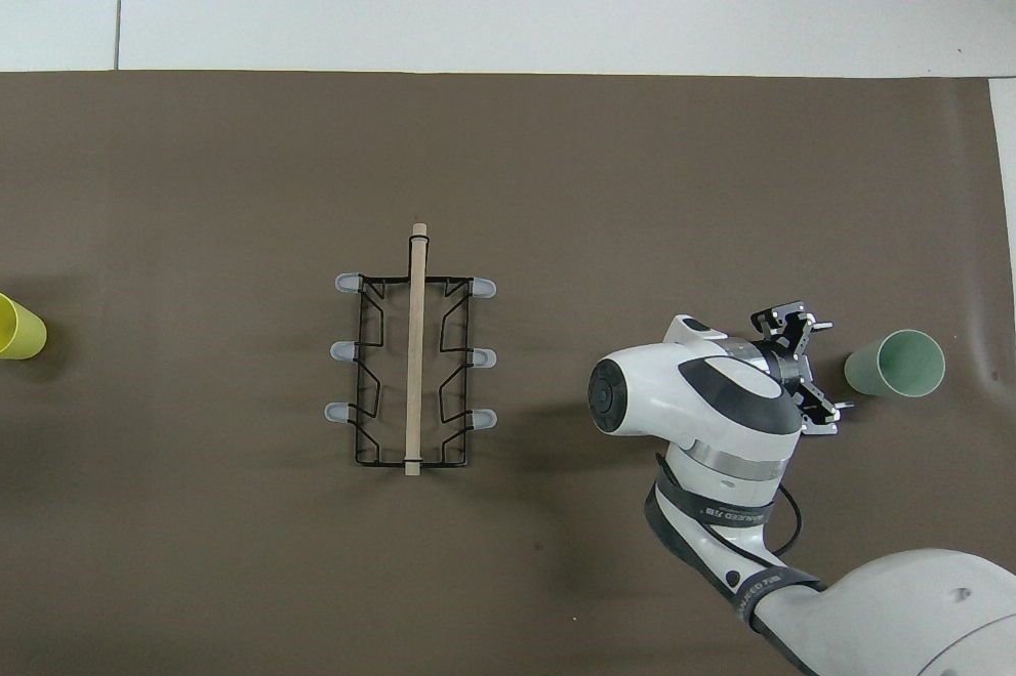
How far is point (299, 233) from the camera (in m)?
0.879
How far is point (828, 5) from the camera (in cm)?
91.9
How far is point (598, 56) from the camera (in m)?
0.910
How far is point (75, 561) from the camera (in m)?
0.822
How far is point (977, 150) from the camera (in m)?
0.887
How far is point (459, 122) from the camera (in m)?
0.891
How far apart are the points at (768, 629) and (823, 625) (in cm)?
7.3
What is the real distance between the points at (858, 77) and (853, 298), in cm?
29.0
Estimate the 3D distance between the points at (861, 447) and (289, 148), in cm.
79.1
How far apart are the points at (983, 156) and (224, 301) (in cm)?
97.2
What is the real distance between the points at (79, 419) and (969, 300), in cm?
110.1
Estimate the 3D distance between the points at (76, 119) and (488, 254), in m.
0.548
